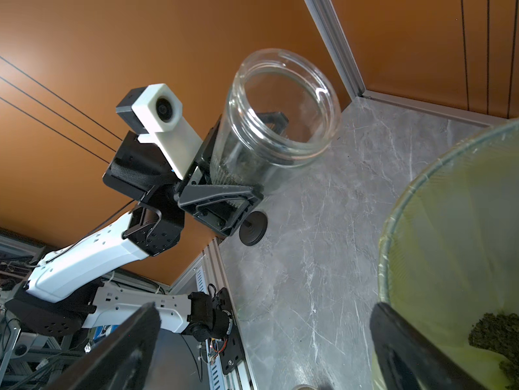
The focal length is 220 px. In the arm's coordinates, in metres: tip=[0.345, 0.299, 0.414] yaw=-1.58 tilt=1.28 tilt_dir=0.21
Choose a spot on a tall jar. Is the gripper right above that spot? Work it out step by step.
Tall jar: at (269, 156)
Where the gripper would land: (424, 380)
Error right in the picture ≈ 0.010 m, ignoring height (the point only appears left of the landing spot because of the viewpoint)
Error up in the picture ≈ 0.083 m
Picture right, in the arm's axes = (cos(yaw), sin(yaw)) = (cos(-1.58), sin(-1.58)) = (-0.009, -1.000)
Picture up, in the arm's axes = (-sin(yaw), cos(yaw)) = (1.000, -0.009)
Move = error right × picture right + error up × picture up = 0.010 × (-0.009, -1.000) + 0.083 × (1.000, -0.009) = (0.083, -0.011) m
Target = tip + move = (0.345, 0.299) + (0.083, -0.011) = (0.428, 0.288) m
Distance to move = √(0.083² + (-0.011)²) = 0.084 m
Lined up (within 0.02 m)? 0.084 ≥ 0.02, so no
